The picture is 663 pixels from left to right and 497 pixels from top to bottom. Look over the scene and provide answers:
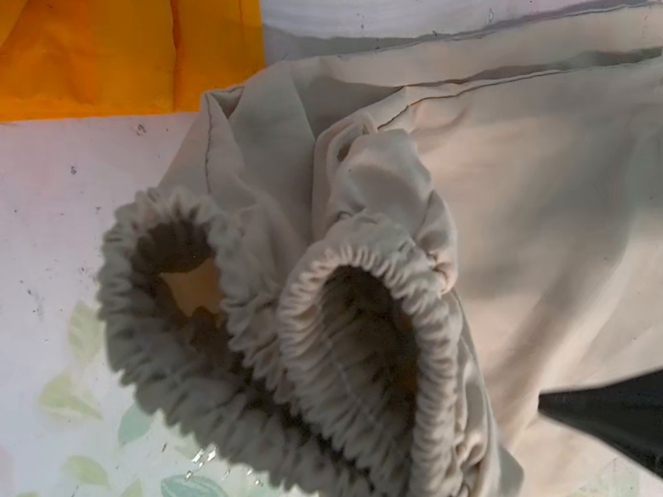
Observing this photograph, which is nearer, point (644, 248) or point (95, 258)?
point (95, 258)

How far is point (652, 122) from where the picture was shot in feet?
1.204

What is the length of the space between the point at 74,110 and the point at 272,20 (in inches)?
4.36

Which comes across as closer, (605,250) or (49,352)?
(49,352)

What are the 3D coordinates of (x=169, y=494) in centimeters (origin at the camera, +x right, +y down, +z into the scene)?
(-9.0, 13.2, 30.0)

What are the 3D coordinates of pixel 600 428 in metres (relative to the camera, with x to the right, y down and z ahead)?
(0.132, 0.082, 0.216)

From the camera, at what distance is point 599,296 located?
0.369 meters

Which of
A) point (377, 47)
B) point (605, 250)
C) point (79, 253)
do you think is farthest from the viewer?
point (605, 250)

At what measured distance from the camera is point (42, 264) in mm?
267

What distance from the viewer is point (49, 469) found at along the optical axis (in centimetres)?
28.1

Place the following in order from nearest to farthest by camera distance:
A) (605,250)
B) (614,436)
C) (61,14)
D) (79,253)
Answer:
(614,436) < (61,14) < (79,253) < (605,250)

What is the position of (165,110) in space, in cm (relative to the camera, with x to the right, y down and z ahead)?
(-8.3, -6.7, 26.3)

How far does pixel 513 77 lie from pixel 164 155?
231 mm

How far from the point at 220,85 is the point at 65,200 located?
0.094 metres

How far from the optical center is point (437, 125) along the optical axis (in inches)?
11.85

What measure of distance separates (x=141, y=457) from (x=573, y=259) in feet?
1.047

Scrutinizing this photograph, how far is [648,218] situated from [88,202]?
416 millimetres

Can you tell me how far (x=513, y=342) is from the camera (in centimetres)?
35.4

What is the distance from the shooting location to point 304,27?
0.287 m

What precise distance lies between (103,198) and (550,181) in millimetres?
292

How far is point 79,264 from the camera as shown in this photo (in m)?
0.271

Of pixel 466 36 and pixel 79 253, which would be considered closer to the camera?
pixel 79 253

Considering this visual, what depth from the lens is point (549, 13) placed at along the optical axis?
334 mm
